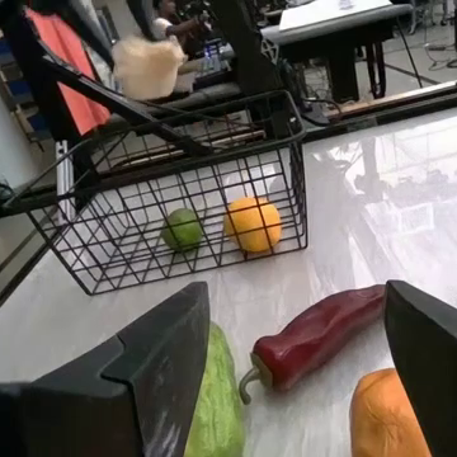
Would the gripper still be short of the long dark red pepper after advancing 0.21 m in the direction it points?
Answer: no
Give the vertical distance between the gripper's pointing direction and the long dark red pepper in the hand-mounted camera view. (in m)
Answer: down: 0.108 m
